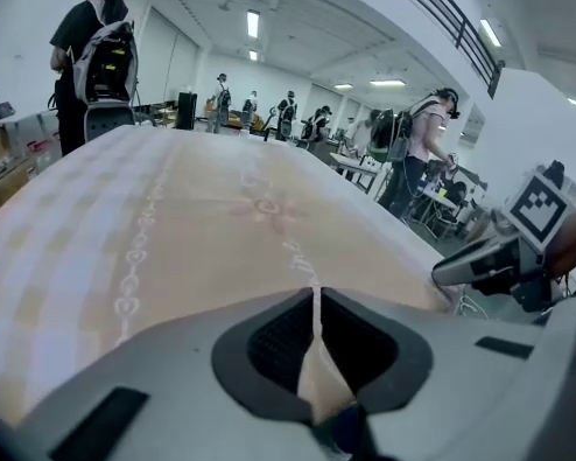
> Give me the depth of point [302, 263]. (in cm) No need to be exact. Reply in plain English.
The distance from the camera to point [302, 263] is 20 cm.
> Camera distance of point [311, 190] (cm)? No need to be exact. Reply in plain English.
From the lens, point [311, 190] is about 37 cm away.
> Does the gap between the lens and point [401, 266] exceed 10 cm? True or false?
true
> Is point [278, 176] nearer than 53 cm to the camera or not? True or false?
true
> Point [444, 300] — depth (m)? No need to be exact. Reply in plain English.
From where the picture was taken, point [444, 300] is about 0.19 m away.
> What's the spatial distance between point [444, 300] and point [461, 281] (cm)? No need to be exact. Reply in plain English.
From point [444, 300] to point [461, 281] it is 4 cm.
